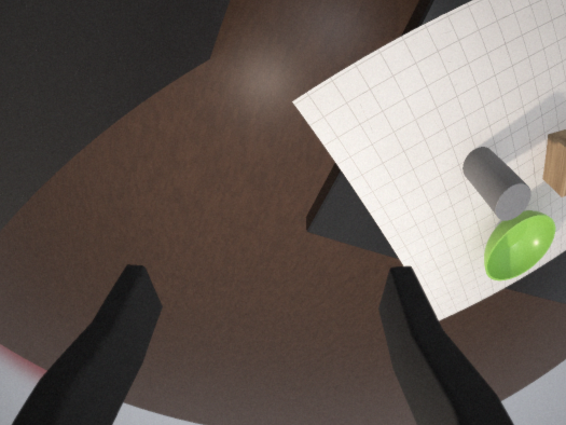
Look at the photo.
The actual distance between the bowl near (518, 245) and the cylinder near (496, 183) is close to 18.6 cm.
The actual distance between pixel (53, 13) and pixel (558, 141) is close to 47.6 cm.
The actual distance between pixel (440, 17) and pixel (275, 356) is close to 197.6 cm.
